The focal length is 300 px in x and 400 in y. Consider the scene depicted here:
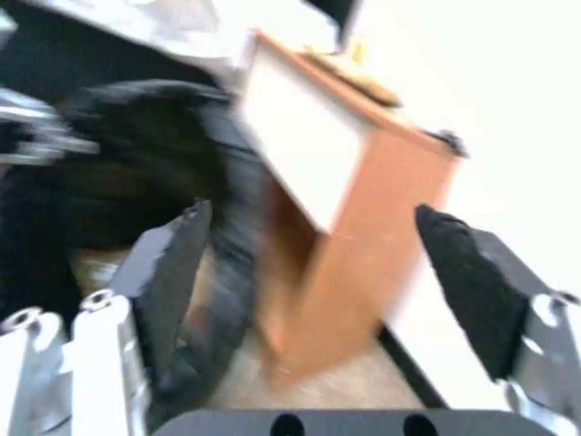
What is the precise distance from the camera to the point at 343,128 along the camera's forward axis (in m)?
0.472

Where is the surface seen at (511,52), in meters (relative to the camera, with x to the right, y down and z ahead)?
(0.462, -0.263, 0.616)

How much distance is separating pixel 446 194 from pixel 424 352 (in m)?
0.305

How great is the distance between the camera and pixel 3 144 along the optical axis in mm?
300

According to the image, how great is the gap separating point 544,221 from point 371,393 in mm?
455

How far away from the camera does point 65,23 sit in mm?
567

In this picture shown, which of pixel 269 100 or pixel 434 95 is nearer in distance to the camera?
pixel 269 100

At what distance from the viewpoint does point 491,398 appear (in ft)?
2.104

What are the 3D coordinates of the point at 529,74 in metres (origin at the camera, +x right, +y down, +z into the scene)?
(0.481, -0.221, 0.594)

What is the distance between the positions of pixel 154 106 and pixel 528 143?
69.0cm

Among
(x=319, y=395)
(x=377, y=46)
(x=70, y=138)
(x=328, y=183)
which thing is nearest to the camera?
(x=70, y=138)

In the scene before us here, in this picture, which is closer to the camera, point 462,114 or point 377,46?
point 462,114

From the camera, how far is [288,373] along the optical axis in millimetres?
631

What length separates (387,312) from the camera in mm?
787

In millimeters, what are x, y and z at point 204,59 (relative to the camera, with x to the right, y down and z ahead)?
(-200, -275, 671)

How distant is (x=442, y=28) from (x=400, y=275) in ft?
1.532

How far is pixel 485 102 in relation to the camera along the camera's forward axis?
0.652 metres

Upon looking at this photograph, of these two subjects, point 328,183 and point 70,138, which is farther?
point 328,183

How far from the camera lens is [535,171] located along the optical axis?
0.587 metres

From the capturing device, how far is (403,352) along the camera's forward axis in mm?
785

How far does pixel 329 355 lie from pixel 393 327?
0.221 metres

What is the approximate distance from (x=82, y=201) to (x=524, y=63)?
2.658ft

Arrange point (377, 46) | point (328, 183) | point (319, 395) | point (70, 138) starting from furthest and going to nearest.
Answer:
point (377, 46), point (319, 395), point (328, 183), point (70, 138)
